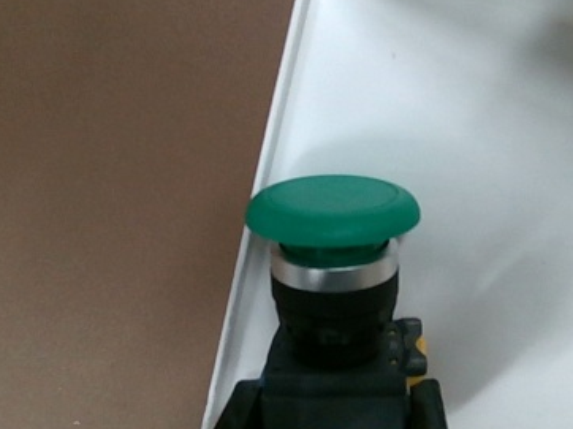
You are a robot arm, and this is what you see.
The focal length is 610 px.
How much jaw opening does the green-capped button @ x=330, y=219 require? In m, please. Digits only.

0.040

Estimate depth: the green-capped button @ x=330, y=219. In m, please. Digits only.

0.134

